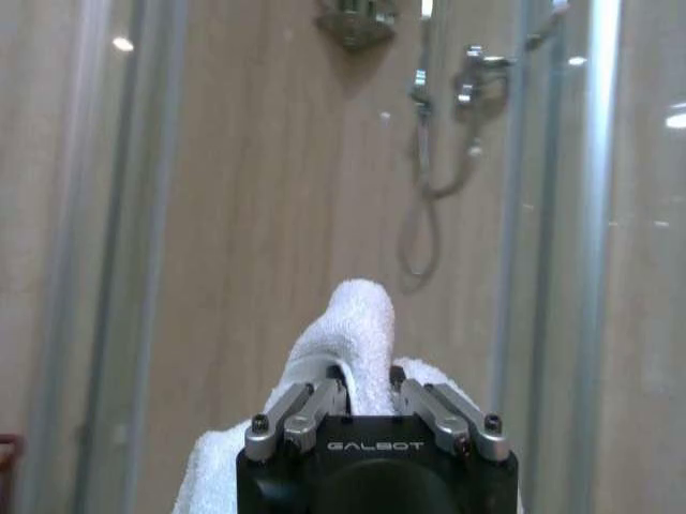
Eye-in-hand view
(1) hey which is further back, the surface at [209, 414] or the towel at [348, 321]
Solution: The surface at [209, 414].
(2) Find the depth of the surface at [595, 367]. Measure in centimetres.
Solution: 66.4 cm.
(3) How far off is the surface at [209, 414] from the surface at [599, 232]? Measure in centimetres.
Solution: 91.0 cm.
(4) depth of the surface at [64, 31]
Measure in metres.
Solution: 0.715 m.
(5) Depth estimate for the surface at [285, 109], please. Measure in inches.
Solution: 38.6 in.
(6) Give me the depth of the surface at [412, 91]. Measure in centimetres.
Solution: 93.0 cm.
